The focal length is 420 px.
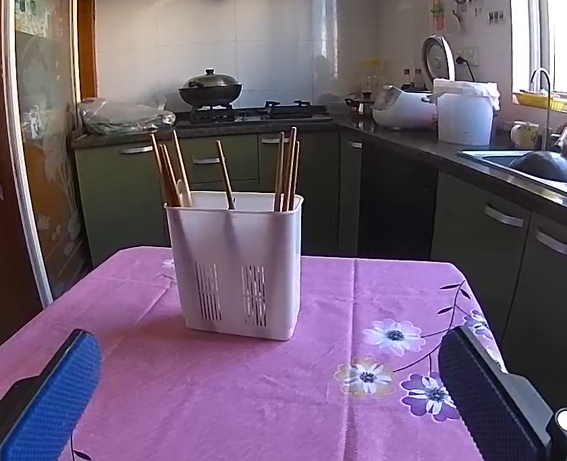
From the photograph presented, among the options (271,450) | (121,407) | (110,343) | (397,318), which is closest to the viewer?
(271,450)

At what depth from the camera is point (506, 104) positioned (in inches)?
58.63

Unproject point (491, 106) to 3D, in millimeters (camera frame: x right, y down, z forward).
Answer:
(716, -420, 1257)

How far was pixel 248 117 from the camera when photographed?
79.63 inches

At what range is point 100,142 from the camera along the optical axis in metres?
1.763

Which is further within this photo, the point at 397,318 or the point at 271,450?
the point at 397,318

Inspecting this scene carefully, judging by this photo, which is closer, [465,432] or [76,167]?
[465,432]

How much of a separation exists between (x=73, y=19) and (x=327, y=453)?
2.170 meters

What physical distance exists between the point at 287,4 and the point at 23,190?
181.6 cm

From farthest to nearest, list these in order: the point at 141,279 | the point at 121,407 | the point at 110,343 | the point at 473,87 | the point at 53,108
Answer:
the point at 53,108 → the point at 473,87 → the point at 141,279 → the point at 110,343 → the point at 121,407

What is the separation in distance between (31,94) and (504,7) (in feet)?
6.320

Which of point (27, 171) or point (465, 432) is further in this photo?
point (27, 171)

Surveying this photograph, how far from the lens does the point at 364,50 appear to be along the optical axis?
2.385m

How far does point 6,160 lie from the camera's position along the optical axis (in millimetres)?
1189

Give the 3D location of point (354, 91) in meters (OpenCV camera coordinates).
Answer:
(0.445, -0.854, 2.444)

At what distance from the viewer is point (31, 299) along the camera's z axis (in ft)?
4.481

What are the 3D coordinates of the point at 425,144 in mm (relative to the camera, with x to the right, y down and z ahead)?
(466, -277, 1285)

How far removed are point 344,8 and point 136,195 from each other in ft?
5.469

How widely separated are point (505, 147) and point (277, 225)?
1155mm

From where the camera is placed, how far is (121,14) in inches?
80.13

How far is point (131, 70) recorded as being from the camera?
2.154m

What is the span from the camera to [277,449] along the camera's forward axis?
12.44 inches

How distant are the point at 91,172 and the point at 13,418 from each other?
1.950 m
